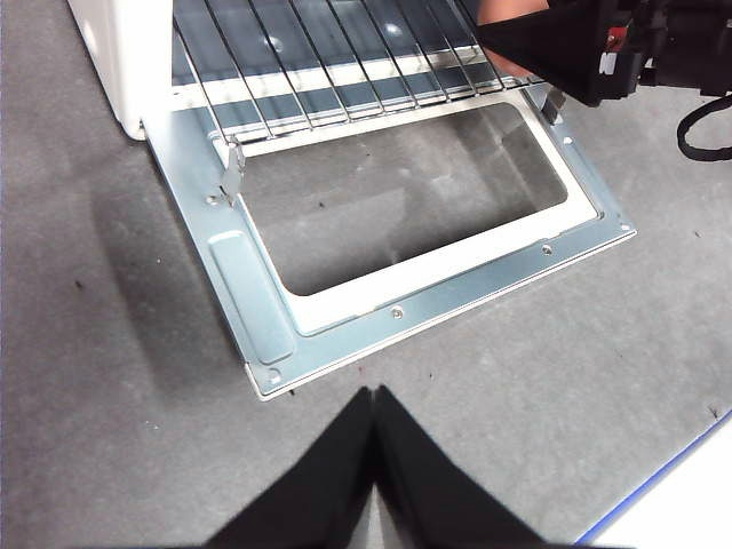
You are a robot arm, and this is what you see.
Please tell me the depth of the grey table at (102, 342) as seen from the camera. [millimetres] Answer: 268 millimetres
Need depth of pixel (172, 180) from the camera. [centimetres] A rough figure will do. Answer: 28 centimetres
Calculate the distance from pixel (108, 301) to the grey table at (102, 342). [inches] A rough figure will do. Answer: 1 inch
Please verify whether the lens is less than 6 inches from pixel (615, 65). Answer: no
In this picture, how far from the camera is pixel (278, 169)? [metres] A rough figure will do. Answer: 0.35 metres
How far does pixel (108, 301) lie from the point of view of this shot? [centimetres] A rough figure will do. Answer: 28 centimetres
